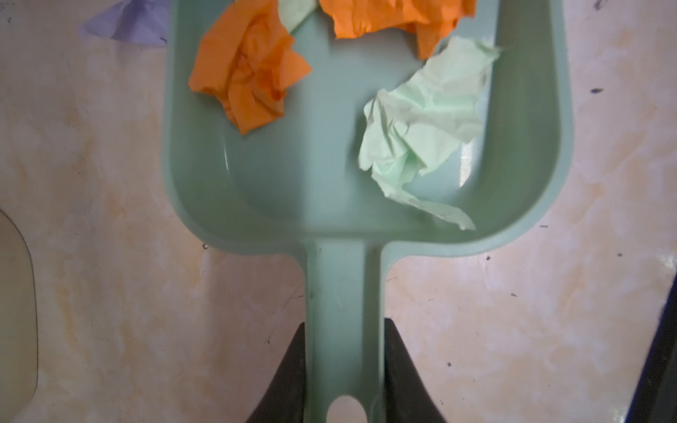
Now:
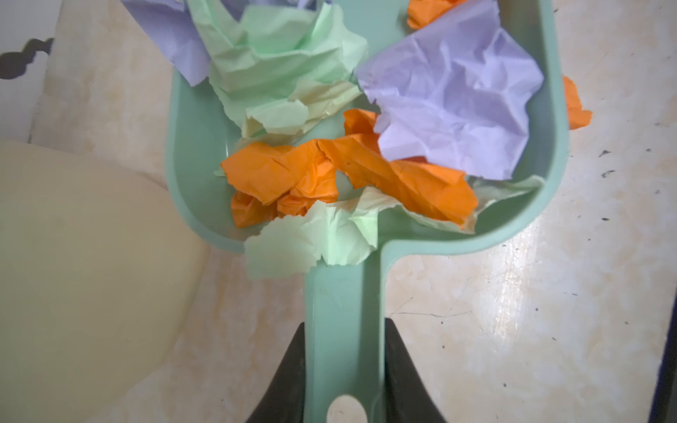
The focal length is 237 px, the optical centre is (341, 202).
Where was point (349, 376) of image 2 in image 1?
moved
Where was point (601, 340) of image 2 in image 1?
[580, 286]
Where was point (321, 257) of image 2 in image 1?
moved
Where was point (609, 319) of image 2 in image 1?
[593, 254]
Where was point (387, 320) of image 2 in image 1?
on the gripper
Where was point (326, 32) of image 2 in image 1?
out of view
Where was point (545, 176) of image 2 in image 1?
moved
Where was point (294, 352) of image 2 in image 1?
on the gripper
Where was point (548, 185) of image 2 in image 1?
moved
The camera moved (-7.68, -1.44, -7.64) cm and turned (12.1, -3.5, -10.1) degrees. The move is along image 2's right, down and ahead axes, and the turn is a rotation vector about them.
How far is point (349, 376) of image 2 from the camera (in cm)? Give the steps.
In image 1: it moved, so can't triangulate
Estimated depth ≈ 7.3 cm
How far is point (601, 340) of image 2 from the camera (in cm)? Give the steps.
In image 1: (580, 286)
Lens distortion: small, but non-square pixels can throw off triangulation
Estimated depth ≈ 16.8 cm
